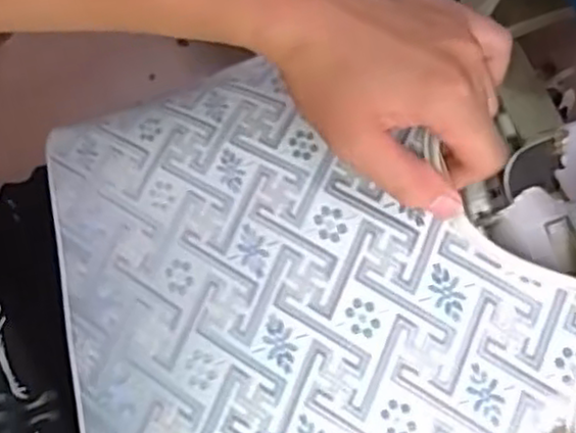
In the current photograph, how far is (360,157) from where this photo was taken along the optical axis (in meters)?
0.336

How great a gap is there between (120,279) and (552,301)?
0.220 meters

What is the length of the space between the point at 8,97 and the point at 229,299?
1.003 meters

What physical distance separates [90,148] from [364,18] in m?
0.191

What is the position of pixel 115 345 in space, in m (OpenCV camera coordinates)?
(-0.091, 0.068, 0.378)

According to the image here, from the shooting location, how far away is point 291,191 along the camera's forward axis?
383 mm

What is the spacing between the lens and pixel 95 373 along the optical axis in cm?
37.6

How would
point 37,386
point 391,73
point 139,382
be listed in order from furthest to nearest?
point 37,386, point 139,382, point 391,73

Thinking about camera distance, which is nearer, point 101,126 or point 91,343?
point 91,343

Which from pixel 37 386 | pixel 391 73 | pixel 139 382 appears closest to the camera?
pixel 391 73

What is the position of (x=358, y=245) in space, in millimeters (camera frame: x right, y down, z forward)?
(35, 14, 365)

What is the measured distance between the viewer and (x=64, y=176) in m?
0.430

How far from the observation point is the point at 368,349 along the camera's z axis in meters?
0.354

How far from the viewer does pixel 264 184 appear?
1.274ft

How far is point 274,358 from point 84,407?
0.339 ft

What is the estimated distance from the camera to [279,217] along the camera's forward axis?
37.9cm

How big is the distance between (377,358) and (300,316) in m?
0.042

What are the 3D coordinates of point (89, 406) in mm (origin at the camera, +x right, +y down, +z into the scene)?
(-103, 98, 371)

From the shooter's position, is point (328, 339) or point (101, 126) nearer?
point (328, 339)

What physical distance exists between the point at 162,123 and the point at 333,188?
11.7 cm

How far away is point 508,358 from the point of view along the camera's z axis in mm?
351

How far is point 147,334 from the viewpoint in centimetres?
37.5

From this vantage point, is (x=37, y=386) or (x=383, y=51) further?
(x=37, y=386)
